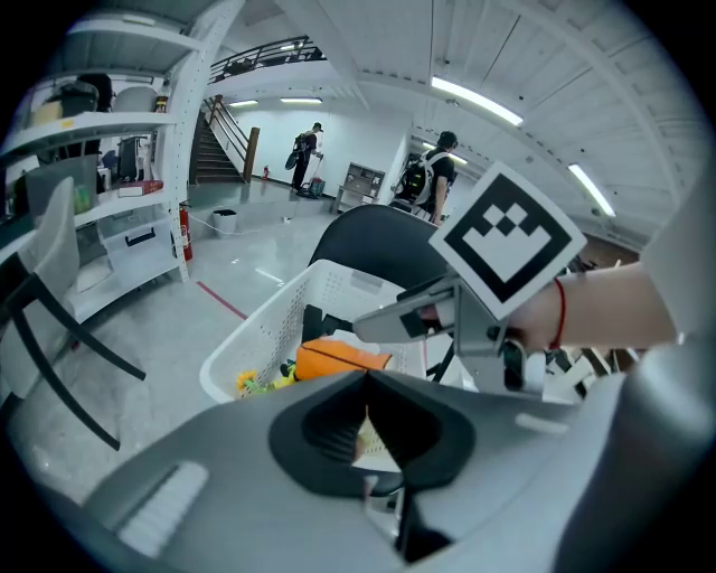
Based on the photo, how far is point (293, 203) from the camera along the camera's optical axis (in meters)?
2.458

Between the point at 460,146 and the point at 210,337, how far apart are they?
5.674 metres

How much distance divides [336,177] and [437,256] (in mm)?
4241

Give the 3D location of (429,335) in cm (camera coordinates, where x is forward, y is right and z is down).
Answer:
(12.8, 5.2, 3.9)

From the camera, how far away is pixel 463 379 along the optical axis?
462 mm

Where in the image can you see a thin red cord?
(561, 313)

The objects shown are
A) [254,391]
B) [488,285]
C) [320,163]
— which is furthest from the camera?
[320,163]

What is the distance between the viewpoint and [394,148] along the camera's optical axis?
3.136 meters

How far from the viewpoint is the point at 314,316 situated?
1.279ft

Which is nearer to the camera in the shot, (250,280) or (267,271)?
(250,280)

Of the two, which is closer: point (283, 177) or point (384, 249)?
point (384, 249)

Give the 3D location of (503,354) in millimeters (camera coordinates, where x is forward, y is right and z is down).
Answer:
(99, 104, 50)

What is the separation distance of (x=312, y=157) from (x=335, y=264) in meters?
4.496

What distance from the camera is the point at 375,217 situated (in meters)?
0.408

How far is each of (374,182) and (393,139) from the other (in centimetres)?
111.6

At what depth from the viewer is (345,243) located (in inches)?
16.30

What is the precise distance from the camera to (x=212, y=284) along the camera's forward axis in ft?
3.151

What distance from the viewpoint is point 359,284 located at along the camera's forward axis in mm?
416
